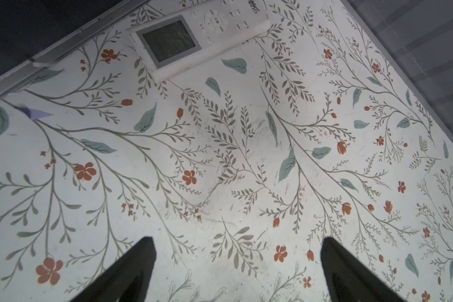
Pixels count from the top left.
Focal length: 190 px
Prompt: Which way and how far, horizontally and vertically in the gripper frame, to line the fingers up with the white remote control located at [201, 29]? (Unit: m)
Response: Move 0.038 m to the left and 0.097 m up.

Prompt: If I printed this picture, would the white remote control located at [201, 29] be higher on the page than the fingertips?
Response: Yes.

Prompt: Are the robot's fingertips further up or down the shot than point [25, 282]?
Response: In the shot, the robot's fingertips appear further up.

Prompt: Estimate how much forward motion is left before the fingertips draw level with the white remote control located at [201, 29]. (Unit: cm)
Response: Approx. 16.5 cm.

